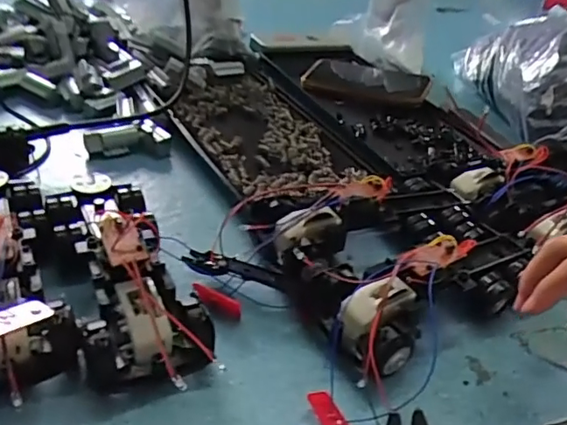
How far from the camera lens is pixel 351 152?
58.9 cm

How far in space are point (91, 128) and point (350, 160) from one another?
26.0 centimetres

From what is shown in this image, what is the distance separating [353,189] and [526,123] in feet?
0.998

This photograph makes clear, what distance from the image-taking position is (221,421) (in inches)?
12.42

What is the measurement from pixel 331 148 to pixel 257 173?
0.341ft

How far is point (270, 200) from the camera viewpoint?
1.461 ft

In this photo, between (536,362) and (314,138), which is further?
(314,138)

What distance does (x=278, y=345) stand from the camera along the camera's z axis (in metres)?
0.365

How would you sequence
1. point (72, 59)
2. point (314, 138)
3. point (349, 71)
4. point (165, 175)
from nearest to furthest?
point (165, 175) → point (314, 138) → point (72, 59) → point (349, 71)

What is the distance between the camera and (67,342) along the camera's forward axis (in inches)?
12.33

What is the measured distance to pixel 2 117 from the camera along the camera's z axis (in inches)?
23.76

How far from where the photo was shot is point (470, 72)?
2.758 feet

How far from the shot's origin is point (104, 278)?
0.342 meters

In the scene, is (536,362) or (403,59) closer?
(536,362)

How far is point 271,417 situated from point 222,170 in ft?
0.891

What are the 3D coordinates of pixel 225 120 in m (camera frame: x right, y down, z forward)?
(-0.066, -0.105, 0.629)

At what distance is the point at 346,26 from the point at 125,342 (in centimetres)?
63.2

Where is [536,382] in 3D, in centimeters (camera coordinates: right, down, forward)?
(16.7, 11.2, 36.7)

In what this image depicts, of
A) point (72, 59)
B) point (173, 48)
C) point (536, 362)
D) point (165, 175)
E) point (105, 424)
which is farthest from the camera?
point (173, 48)

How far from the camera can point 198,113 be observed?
25.13 inches

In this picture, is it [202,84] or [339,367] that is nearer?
[339,367]

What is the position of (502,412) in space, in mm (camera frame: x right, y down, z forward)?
(135, 123, 343)

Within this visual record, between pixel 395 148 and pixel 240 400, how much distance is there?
398mm
